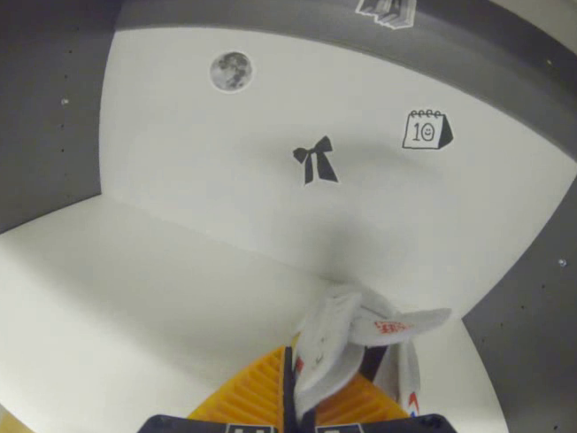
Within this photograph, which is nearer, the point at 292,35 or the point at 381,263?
the point at 292,35

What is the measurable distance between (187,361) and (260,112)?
0.21 metres

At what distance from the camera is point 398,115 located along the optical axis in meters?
0.19

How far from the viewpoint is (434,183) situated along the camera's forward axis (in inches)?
8.31

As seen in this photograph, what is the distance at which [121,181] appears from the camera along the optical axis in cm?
29.5

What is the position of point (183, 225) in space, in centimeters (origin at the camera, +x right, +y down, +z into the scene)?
(-11.9, 1.0, 30.5)

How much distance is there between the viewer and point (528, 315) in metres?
0.17

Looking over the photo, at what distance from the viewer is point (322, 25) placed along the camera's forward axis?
0.17 m

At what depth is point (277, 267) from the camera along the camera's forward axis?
0.28 m

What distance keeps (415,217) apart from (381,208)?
1.26 inches

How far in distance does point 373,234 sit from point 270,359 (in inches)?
6.51

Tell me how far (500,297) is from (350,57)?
29.1cm

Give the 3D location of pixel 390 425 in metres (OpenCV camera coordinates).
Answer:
(0.032, 0.074, 0.061)

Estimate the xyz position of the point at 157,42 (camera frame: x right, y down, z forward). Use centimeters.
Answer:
(-12.2, -18.9, 19.5)

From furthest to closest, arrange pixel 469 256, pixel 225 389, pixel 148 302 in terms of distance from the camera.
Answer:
pixel 469 256 → pixel 148 302 → pixel 225 389

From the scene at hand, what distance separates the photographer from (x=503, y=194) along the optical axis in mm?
194

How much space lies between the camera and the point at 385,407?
0.263 ft

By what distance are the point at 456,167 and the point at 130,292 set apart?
0.28 meters

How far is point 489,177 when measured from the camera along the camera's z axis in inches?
7.54

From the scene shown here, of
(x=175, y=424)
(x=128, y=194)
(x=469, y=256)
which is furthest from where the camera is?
(x=128, y=194)

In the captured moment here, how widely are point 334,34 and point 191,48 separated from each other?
0.400 feet

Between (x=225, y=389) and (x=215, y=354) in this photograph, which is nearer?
(x=225, y=389)

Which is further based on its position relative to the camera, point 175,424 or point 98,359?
point 98,359
